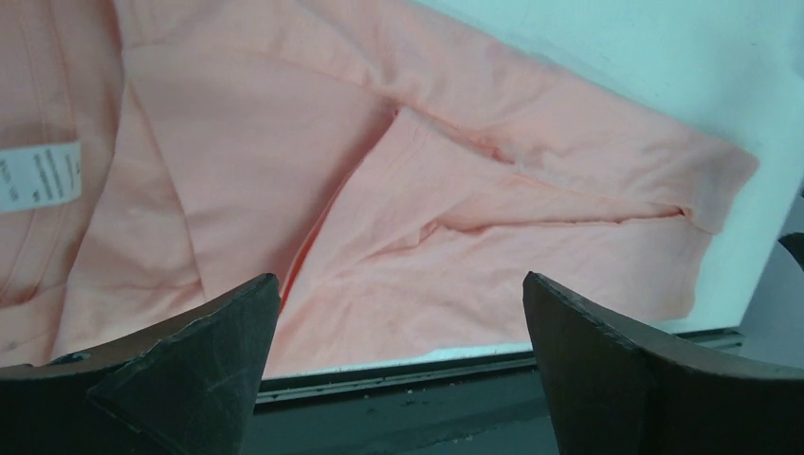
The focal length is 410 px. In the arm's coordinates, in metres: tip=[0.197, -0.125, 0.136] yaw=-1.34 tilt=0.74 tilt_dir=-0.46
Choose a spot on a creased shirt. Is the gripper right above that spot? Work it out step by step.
Creased shirt: pixel (475, 247)
Going straight down, the gripper lands at: (300, 207)
Error right in the picture ≈ 0.137 m
Error up in the picture ≈ -0.052 m
Picture right, in the arm's axes = (cos(yaw), sin(yaw)) = (cos(-1.34), sin(-1.34)) = (0.229, -0.973)
Picture up, in the arm's axes = (-sin(yaw), cos(yaw)) = (0.973, 0.229)
Move = error right * picture right + error up * picture up = 0.137 * (0.229, -0.973) + (-0.052) * (0.973, 0.229) = (-0.019, -0.145) m
Target = tip + move = (0.197, -0.125) + (-0.019, -0.145) = (0.178, -0.270) m
Distance to move = sqrt((-0.019)^2 + (-0.145)^2) = 0.146 m
Lined up (within 0.02 m)? 0.146 >= 0.02, so no
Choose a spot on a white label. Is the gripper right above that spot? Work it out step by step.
White label: pixel (38, 176)
Going straight down, the gripper lands at: (300, 207)
Error right in the picture ≈ -0.115 m
Error up in the picture ≈ 0.032 m
Picture right, in the arm's axes = (cos(yaw), sin(yaw)) = (cos(-1.34), sin(-1.34)) = (0.229, -0.973)
Picture up, in the arm's axes = (-sin(yaw), cos(yaw)) = (0.973, 0.229)
Move = error right * picture right + error up * picture up = -0.115 * (0.229, -0.973) + 0.032 * (0.973, 0.229) = (0.005, 0.119) m
Target = tip + move = (0.197, -0.125) + (0.005, 0.119) = (0.202, -0.006) m
Distance to move = sqrt(0.005^2 + 0.119^2) = 0.119 m
Lined up (within 0.02 m)? 0.119 >= 0.02, so no
